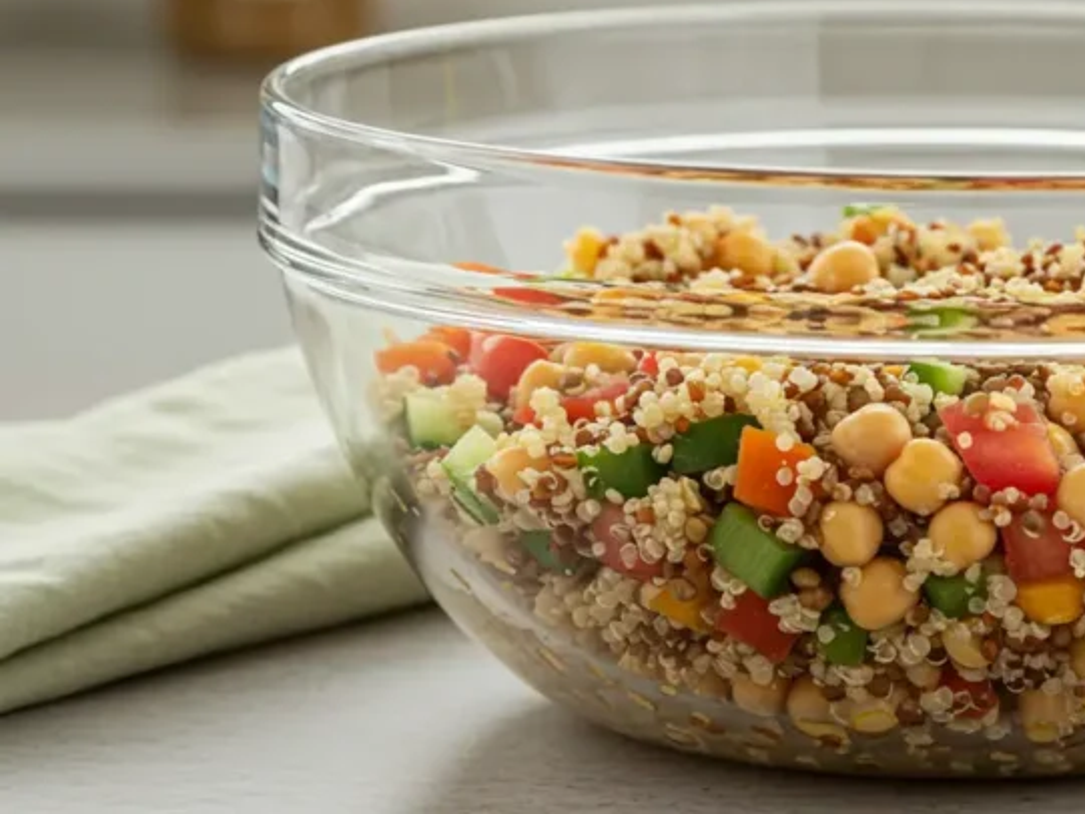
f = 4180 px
| the spot at (x=895, y=81) or the glass mixing bowl nearer camera | glass mixing bowl |
| spatial distance the diced tomato seen at (x=1005, y=450) to the quinoa salad seen at (x=939, y=510) (cm) | 1.5 |
| the quinoa salad z-depth (cm) | 69.0 |
